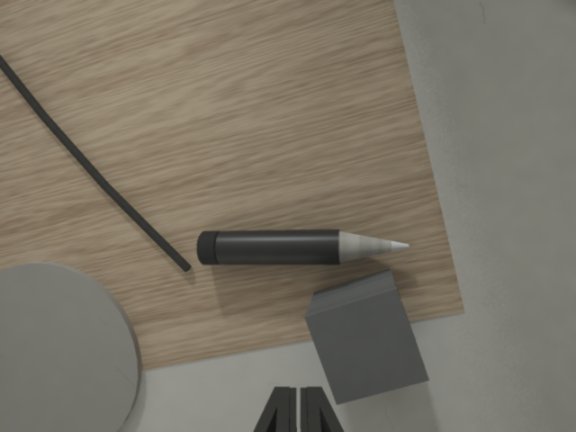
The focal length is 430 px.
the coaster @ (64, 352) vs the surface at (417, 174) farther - the coaster @ (64, 352)
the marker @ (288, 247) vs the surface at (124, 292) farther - the surface at (124, 292)
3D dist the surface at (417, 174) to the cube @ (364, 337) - 72 millimeters
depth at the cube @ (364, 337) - 155 millimeters
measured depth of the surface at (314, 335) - 158 millimeters
